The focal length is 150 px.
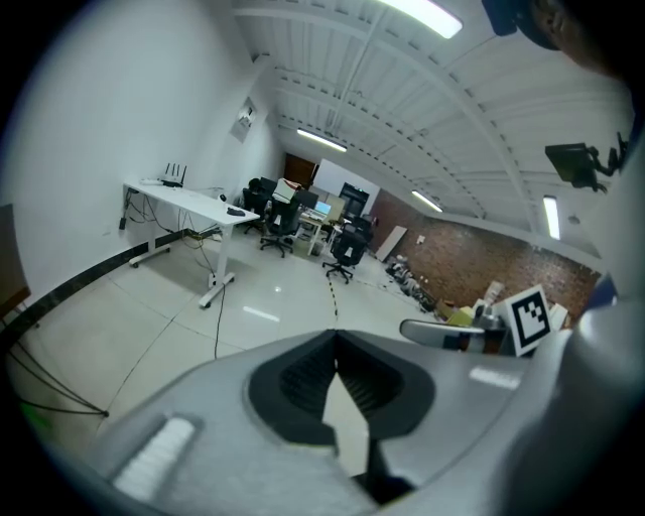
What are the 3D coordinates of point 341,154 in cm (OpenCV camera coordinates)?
(33.8, -290.0, 386.4)

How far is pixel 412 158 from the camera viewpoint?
277.4cm

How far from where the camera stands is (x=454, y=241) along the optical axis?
3715 mm

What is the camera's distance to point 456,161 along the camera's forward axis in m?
2.004

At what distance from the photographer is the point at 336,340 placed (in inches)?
3.96

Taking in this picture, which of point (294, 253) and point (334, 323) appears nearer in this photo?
point (334, 323)

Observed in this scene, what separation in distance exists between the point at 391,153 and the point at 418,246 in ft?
11.088

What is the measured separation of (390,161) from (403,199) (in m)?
1.614

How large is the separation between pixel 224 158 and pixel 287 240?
2013 millimetres

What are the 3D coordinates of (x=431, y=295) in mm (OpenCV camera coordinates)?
(2944, 1144, 3817)

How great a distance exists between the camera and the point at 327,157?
3.969m

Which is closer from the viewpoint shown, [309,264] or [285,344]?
[285,344]

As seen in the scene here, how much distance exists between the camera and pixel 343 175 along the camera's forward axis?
5267mm

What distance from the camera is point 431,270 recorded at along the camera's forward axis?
4.145 metres

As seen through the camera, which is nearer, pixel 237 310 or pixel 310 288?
pixel 237 310

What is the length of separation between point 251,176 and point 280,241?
5.597 ft

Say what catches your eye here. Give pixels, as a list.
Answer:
- white table [186,199]

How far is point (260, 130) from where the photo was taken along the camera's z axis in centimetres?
245.0
